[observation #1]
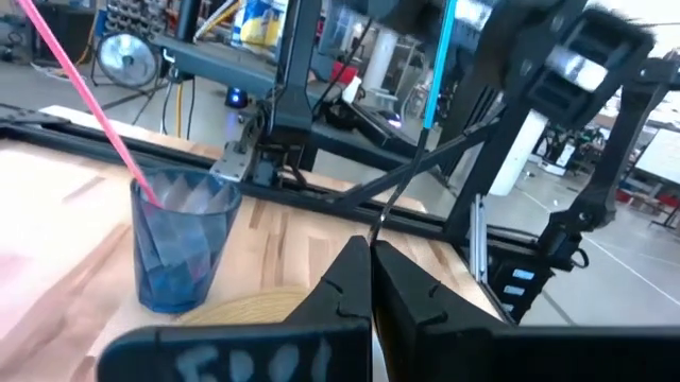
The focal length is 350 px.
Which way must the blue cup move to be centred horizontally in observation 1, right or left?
right
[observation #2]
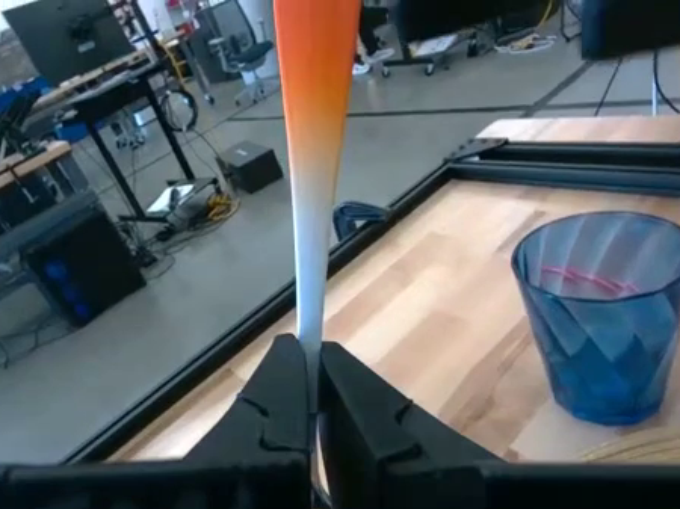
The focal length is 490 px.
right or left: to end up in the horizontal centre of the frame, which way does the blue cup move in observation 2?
left
